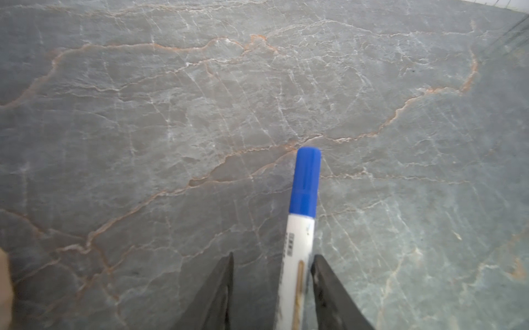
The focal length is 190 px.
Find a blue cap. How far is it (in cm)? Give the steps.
Location: (304, 197)
Edges: (293, 180), (318, 183)
Size in pixels = sqrt((318 - 293)^2 + (183 - 180)^2) = 25 px
Actual size ≈ 1.3 cm
Distance from the camera = focal length * actual size / size in pixels = 190 * 1.3 / 25 = 9.9 cm
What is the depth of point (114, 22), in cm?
14.2
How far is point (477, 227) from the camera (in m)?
0.138
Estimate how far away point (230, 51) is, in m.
0.152
